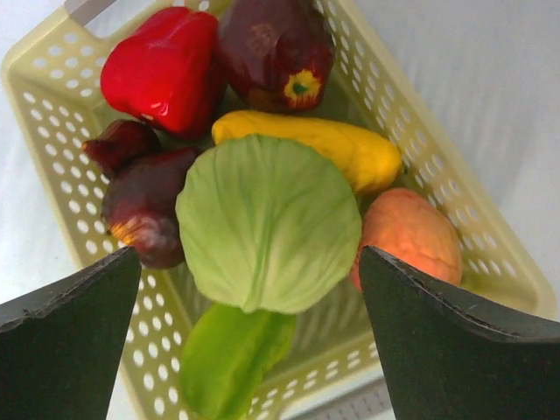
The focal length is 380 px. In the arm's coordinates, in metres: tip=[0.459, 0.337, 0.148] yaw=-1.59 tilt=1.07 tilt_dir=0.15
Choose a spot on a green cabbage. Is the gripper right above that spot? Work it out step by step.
Green cabbage: pixel (269, 214)
Where the gripper would land: (263, 256)
Error right in the picture ≈ 0.004 m
Error up in the picture ≈ 0.018 m
Picture right, in the arm's axes = (cos(yaw), sin(yaw)) = (cos(-1.59), sin(-1.59)) = (-0.019, -1.000)
Picture up, in the arm's axes = (-sin(yaw), cos(yaw)) = (1.000, -0.019)
Move = error right × picture right + error up × picture up = 0.004 × (-0.019, -1.000) + 0.018 × (1.000, -0.019) = (0.018, -0.004) m
Target = tip + move = (0.459, 0.337) + (0.018, -0.004) = (0.477, 0.333) m
Distance to move = √(0.018² + (-0.004)²) = 0.018 m
Lined up (within 0.02 m)? 0.018 < 0.02, so yes
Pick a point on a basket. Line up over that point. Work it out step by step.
Basket: pixel (52, 63)
Where the gripper would land: (263, 256)
Error right in the picture ≈ -0.157 m
Error up in the picture ≈ 0.136 m
Picture right, in the arm's axes = (cos(yaw), sin(yaw)) = (cos(-1.59), sin(-1.59)) = (-0.019, -1.000)
Picture up, in the arm's axes = (-sin(yaw), cos(yaw)) = (1.000, -0.019)
Move = error right × picture right + error up × picture up = -0.157 × (-0.019, -1.000) + 0.136 × (1.000, -0.019) = (0.139, 0.154) m
Target = tip + move = (0.459, 0.337) + (0.139, 0.154) = (0.598, 0.491) m
Distance to move = √(0.139² + 0.154²) = 0.207 m
Already lined up (within 0.02 m)? 0.207 ≥ 0.02, so no
